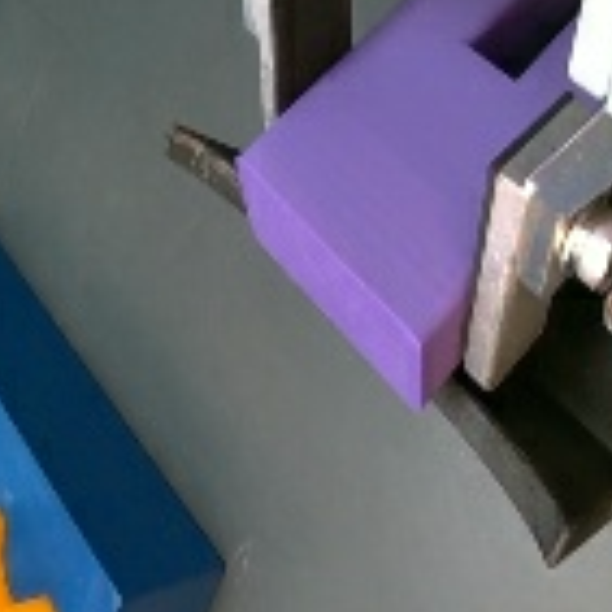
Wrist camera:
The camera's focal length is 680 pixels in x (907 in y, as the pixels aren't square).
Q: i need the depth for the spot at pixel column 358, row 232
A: Roughly 0.137 metres from the viewpoint.
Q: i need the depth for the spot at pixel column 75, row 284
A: Roughly 0.322 metres from the viewpoint.
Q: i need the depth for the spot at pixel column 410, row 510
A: Roughly 0.214 metres from the viewpoint.
